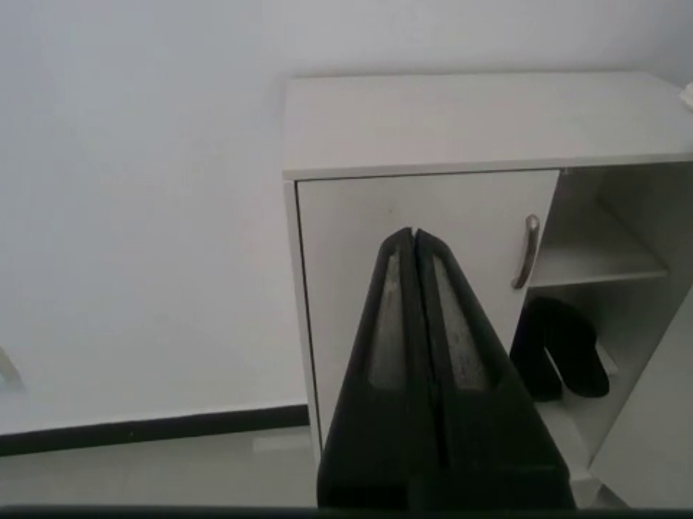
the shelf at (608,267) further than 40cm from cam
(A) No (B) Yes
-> (B)
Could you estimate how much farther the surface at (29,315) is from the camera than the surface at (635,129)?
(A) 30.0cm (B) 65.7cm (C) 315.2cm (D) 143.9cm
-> (A)
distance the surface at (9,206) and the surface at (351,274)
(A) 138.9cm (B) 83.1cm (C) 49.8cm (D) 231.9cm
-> (C)
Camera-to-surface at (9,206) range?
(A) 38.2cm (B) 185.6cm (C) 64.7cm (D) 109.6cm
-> (C)
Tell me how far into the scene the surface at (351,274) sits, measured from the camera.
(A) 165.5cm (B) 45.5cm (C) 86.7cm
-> (B)
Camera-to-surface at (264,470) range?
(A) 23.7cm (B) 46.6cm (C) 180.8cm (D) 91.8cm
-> (D)
